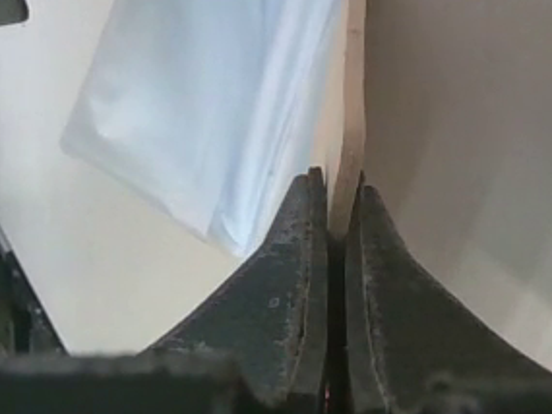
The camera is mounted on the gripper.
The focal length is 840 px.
The difference in camera distance, pixel column 0, row 45 minus pixel column 405, row 53, is 0.256 m.
The distance between the lens and pixel column 78, row 211 is 0.370 m.
The distance from the camera to pixel column 88, row 254 is 0.372 m.
